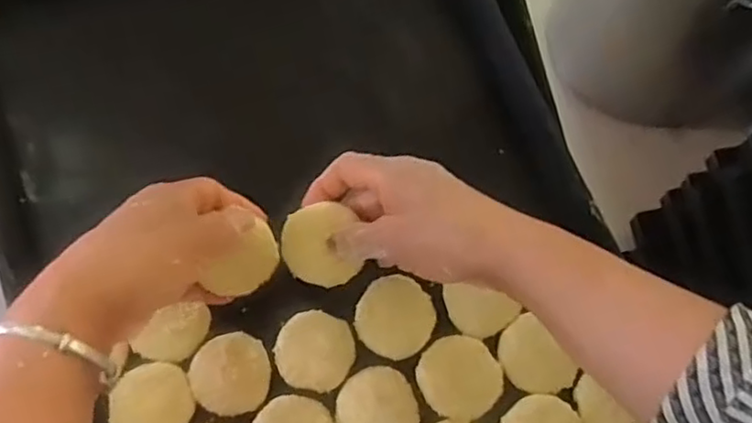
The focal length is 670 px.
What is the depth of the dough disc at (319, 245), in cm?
45.4
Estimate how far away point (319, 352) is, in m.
0.470
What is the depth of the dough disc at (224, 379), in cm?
46.7
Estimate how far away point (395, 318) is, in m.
0.482
